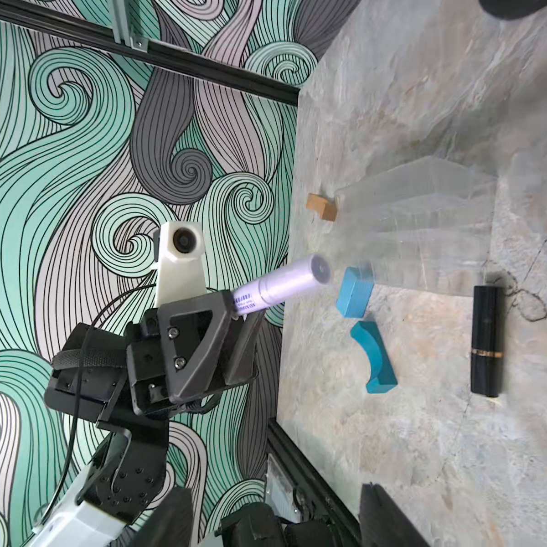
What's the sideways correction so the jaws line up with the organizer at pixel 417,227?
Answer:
Right by 148 millimeters.
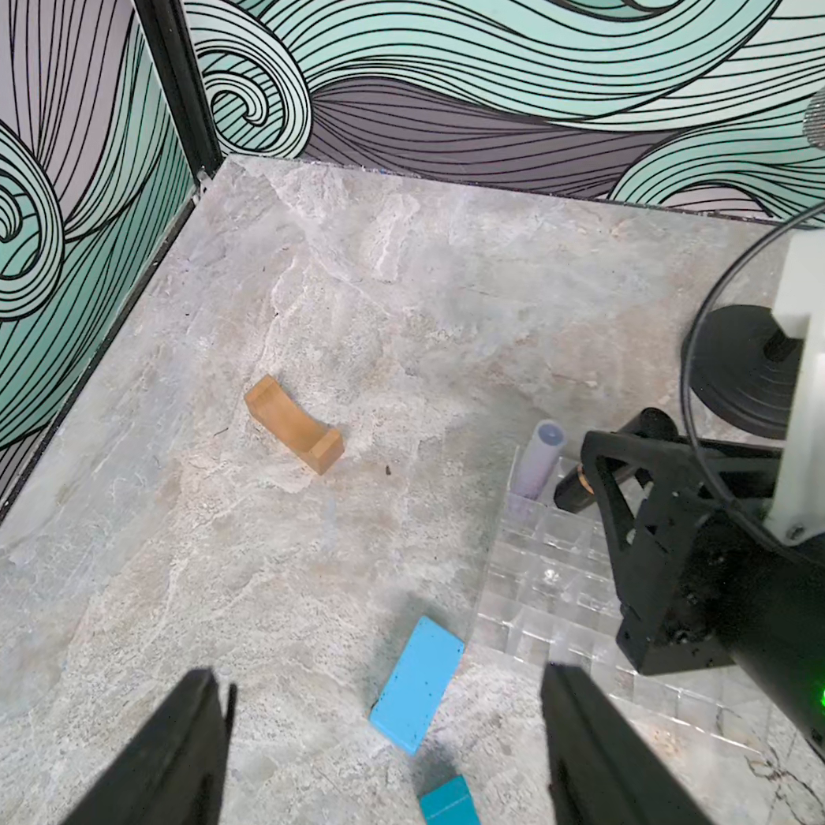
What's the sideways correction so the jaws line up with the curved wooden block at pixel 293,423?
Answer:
Left by 65 millimeters.
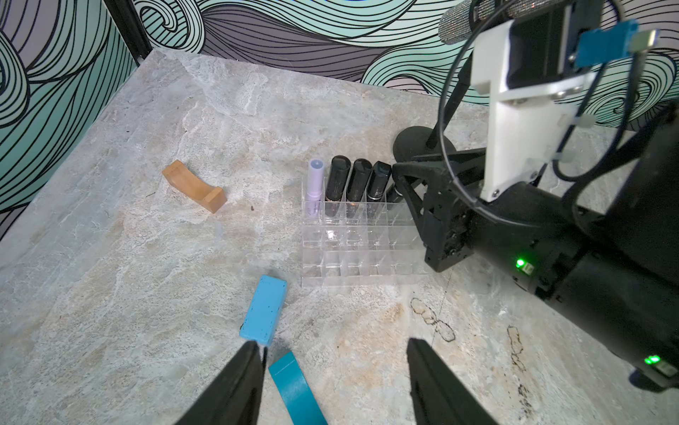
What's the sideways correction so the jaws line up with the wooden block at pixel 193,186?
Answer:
Left by 180 millimeters.
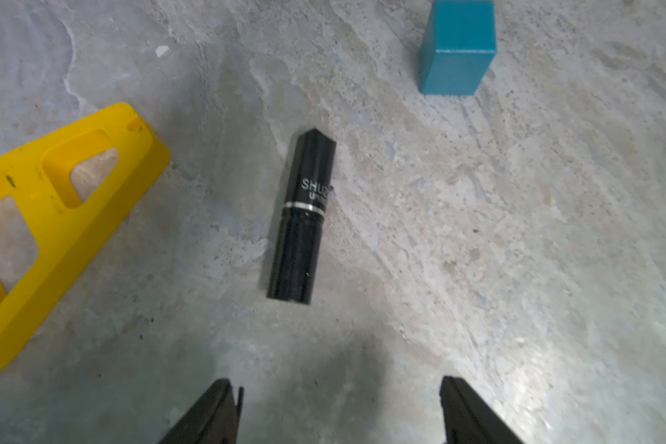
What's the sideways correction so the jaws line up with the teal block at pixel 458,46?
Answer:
Right by 56 millimeters.
